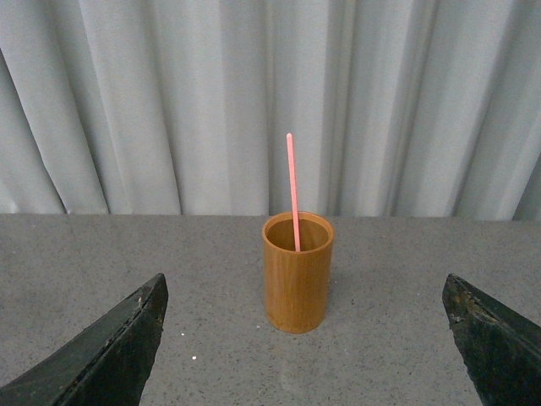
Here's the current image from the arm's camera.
Operator: Need to know how much deeper the surface at (415, 179) is than the surface at (138, 246).
Robot: 9.1 cm
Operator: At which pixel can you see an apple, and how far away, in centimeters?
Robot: not in view
Operator: Range to the surface at (488, 112)?
Robot: 59.0 cm
Operator: Find the chopstick. Give the pixel, then the depth in centimeters.
Robot: (292, 191), 41.0 cm
